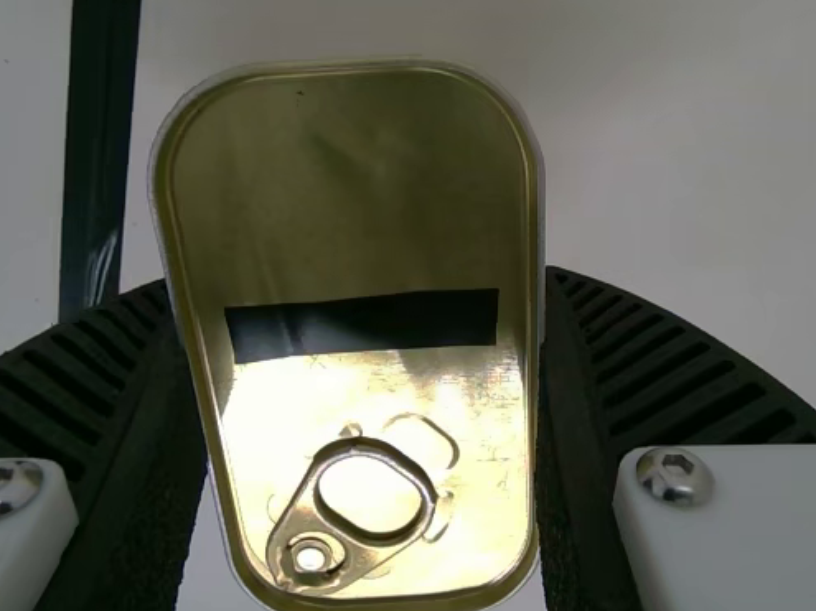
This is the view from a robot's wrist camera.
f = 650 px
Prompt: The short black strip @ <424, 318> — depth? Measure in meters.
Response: 0.099 meters

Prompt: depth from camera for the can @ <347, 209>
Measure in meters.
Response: 0.094 meters

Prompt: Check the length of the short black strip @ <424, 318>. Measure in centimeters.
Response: 4.0 centimeters

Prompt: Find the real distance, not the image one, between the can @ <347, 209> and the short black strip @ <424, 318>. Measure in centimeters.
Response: 2.0 centimeters

